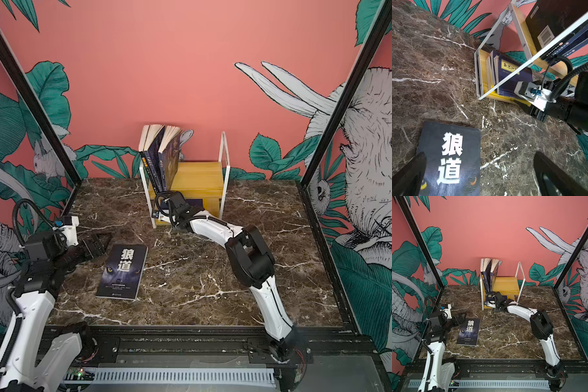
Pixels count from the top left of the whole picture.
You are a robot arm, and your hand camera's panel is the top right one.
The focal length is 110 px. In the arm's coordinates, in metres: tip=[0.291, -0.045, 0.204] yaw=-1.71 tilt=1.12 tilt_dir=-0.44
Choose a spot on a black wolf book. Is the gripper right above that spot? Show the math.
Black wolf book: at (450, 152)
Going straight down, the gripper lands at: (432, 166)
Offset right in the picture ≈ 0.035 m
Offset up in the picture ≈ 0.024 m
Picture right, in the arm's axes = (cos(yaw), sin(yaw)) = (cos(-1.71), sin(-1.71)) = (-0.139, -0.990)
Picture up, in the arm's axes = (-sin(yaw), cos(yaw)) = (0.990, -0.139)
Move = offset right × picture right + offset up × picture up = 0.035 × (-0.139, -0.990) + 0.024 × (0.990, -0.139) = (0.019, -0.038) m
New position = tip + move = (0.291, -0.045) + (0.019, -0.038) = (0.310, -0.083) m
Length of the move = √(0.019² + (-0.038)²) = 0.042 m
Lined up (within 0.02 m)? 0.042 ≥ 0.02, so no
